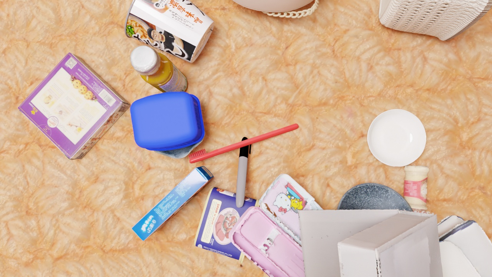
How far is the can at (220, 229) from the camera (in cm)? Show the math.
Edges: (234, 192), (215, 252)
Real span ≈ 11.4 cm
Apparent span = √((234 - 215)² + (252 - 192)²) = 63 px
Focal length ≈ 350 px
Distance from the camera = focal length · real span / apparent span = 350 · 11.4 / 63 = 63.3 cm
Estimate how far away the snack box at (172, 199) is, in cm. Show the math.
Edges: (137, 235), (207, 169)
Real span ≈ 17.2 cm
Apparent span = √((207 - 137)² + (235 - 169)²) = 96 px
Distance from the camera = focal length · real span / apparent span = 350 · 17.2 / 96 = 62.7 cm
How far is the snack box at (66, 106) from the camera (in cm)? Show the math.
Edges: (43, 79), (103, 135)
Real span ≈ 15.5 cm
Apparent span = √((103 - 43)² + (135 - 79)²) = 82 px
Distance from the camera = focal length · real span / apparent span = 350 · 15.5 / 82 = 66.2 cm
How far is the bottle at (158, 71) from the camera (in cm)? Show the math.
Edges: (137, 46), (182, 91)
Real span ≈ 10.6 cm
Apparent span = √((182 - 137)² + (91 - 46)²) = 64 px
Distance from the camera = focal length · real span / apparent span = 350 · 10.6 / 64 = 58.0 cm
